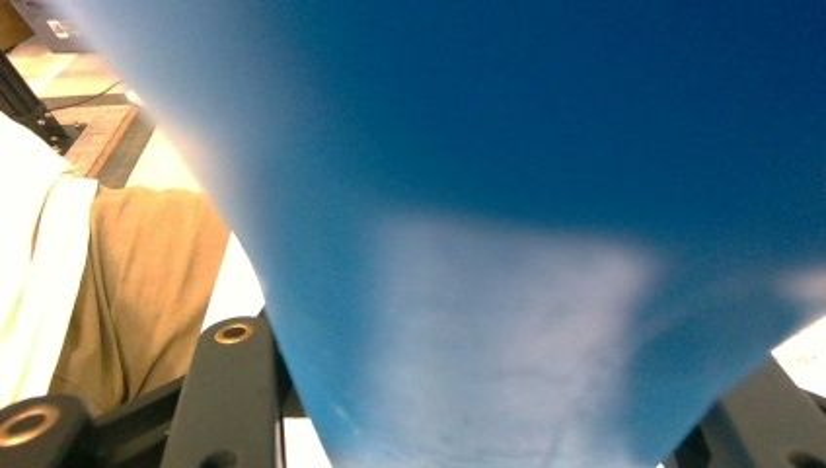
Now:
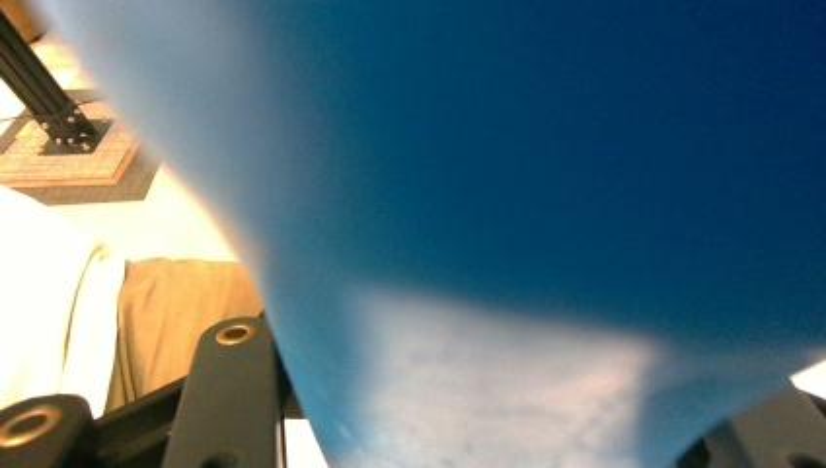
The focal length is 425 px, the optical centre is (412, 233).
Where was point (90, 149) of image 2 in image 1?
[61, 152]
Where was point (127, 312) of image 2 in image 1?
[99, 222]
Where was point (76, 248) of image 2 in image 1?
[46, 161]
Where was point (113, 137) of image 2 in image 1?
[86, 141]
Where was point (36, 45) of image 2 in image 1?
[11, 56]
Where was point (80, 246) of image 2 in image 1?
[50, 161]
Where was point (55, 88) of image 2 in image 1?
[27, 93]
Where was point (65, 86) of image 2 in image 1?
[38, 93]
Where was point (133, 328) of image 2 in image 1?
[105, 237]
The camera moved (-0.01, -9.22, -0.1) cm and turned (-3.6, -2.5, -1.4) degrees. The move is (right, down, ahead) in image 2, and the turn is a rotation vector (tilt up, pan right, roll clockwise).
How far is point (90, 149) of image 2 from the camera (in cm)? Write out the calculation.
Same point in image 1: (61, 152)
Lens distortion: small
Without the rotation = (61, 152) rotated by (3.6, 2.5, 1.4) degrees = (89, 119)
Shift in y = 119 - 149 = -30 px
Pixels from centre = 119 - 233 = -114 px
Depth = (focal length · move down - pixels from centre · move ahead) / shift = (425 · (-9.22) - (-114) · (-0.1)) / (-30) = (-3918.5 - 11.4) / (-30) = -3929.9 / (-30) = 131.0 cm
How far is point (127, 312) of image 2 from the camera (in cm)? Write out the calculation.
Same point in image 1: (99, 222)
Lens distortion: small
Without the rotation = (99, 222) rotated by (3.6, 2.5, 1.4) degrees = (126, 189)
Shift in y = 189 - 312 = -123 px
Pixels from centre = 189 - 233 = -44 px
Depth = (focal length · move down - pixels from centre · move ahead) / shift = (425 · (-9.22) - (-44) · (-0.1)) / (-123) = (-3918.5 - 4.4) / (-123) = -3922.9 / (-123) = 31.9 cm
